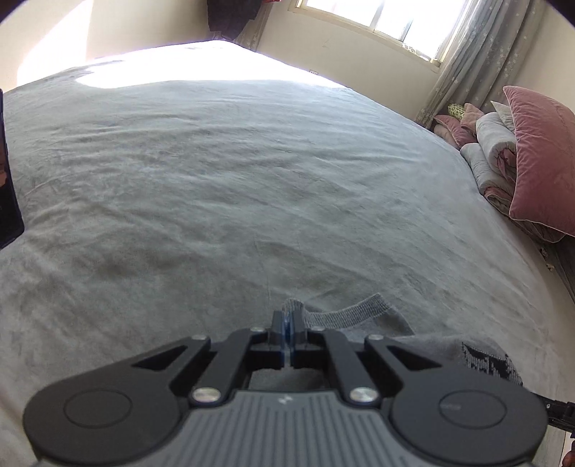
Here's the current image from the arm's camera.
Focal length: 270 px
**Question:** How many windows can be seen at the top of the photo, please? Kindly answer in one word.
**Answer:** One

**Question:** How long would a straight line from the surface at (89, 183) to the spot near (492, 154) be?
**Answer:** 115.3 cm

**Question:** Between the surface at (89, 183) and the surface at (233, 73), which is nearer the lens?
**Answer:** the surface at (89, 183)

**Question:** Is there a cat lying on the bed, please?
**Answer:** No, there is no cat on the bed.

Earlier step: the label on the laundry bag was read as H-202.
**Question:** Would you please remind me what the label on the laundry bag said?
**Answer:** The label on the laundry bag said H-202.

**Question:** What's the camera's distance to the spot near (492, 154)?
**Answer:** 72.7 cm

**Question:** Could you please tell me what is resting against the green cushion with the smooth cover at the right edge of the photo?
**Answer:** The large cushion at the right edge is actually pink, not green, and folded bedding lies beside it.

